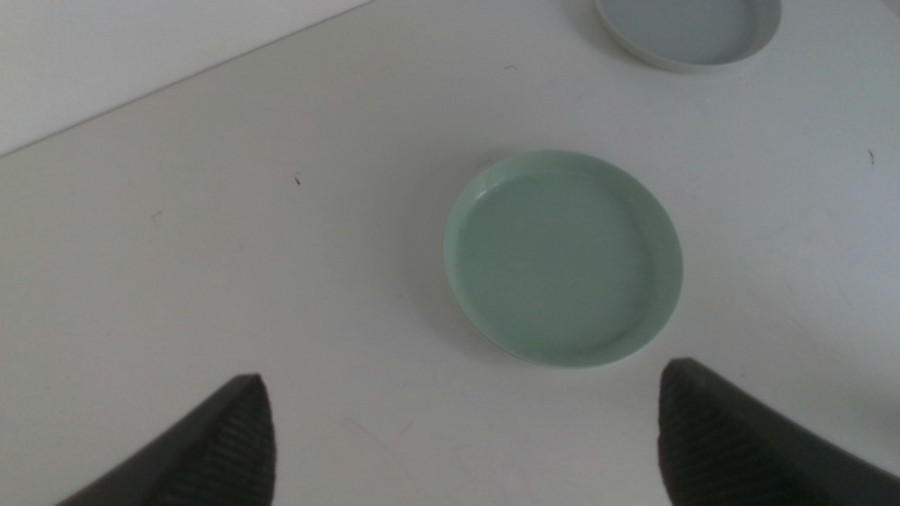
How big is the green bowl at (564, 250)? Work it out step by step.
Physical size: about 18.6 cm
Opposite edges: (445, 259), (681, 259)
Size in pixels = 681 - 445 = 236 px
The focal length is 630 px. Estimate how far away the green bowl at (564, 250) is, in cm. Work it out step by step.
Depth = focal length * physical size / size in pixels = 630 * 18.6 / 236 = 49.7 cm
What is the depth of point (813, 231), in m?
0.548
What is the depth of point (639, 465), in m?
0.448
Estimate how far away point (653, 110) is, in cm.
60.3
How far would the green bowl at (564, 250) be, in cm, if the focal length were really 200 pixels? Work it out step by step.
Depth = focal length * physical size / size in pixels = 200 * 18.6 / 236 = 15.8 cm
